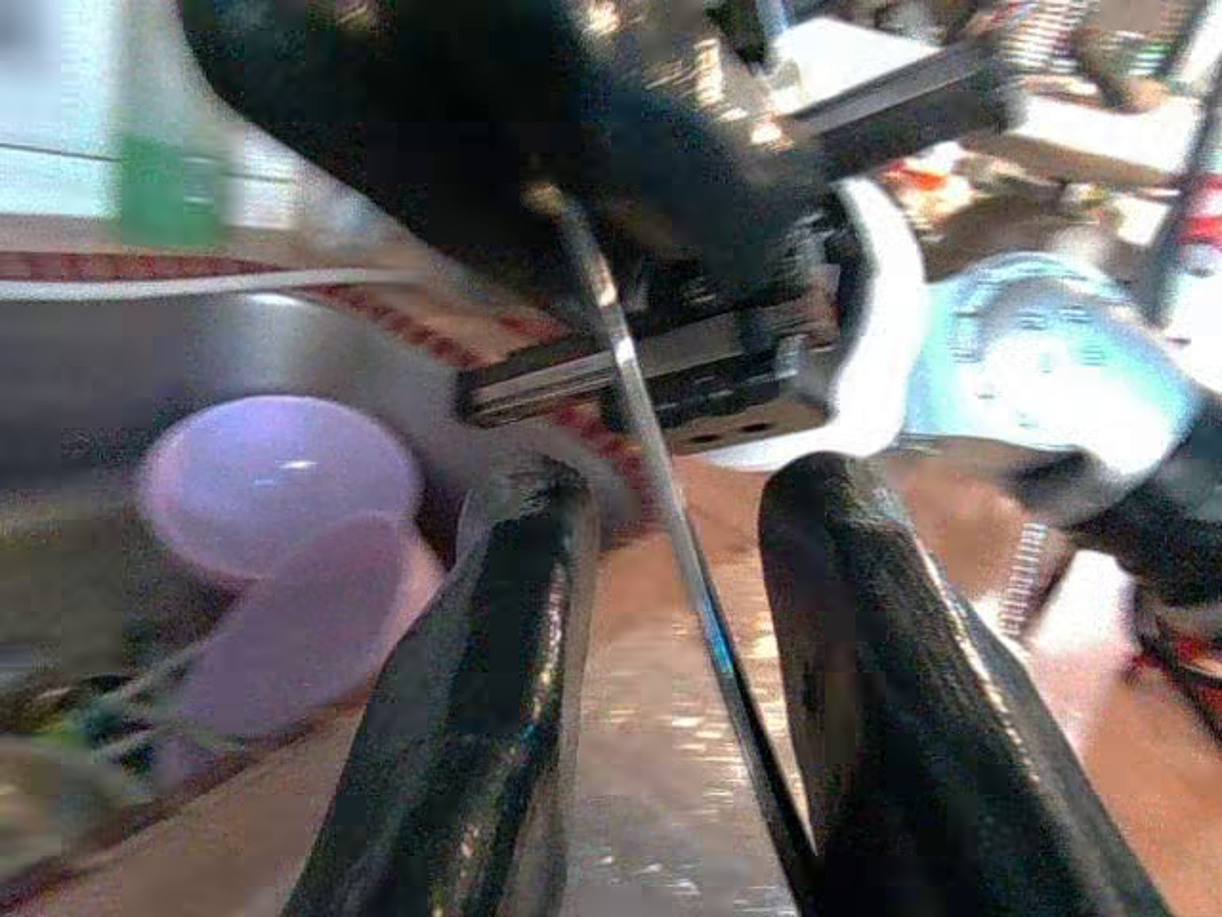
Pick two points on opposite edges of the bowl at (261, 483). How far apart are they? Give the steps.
Actual size ≈ 14.6 cm
Edge pixels: (154, 529), (388, 430)
Size in the image = √((388 - 154)² + (529 - 430)²) = 254 px
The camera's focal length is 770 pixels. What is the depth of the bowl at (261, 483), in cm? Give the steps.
Depth = focal length × actual size / size in the image = 770 × 14.6 / 254 = 44.3 cm
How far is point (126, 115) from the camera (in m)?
0.439
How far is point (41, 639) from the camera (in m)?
0.362
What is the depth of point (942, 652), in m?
0.063
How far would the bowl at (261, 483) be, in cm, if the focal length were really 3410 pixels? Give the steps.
Depth = focal length × actual size / size in the image = 3410 × 14.6 / 254 = 196.0 cm
